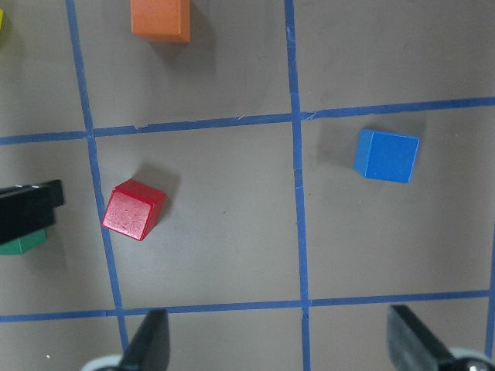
Which direction, left or right as seen in the image, should the blue block at [385, 154] be nudged to get it closer to the green block at [18, 246]?
Answer:
Left
If I stand where the camera is, which way do I move my hand to go from the blue block at [385, 154] to the red block at [134, 204], right or left?
Answer:
Left
If I widen the canvas only on the side where the green block at [18, 246] lies relative to the gripper, do I extend the right or left edge?
Answer:
Left
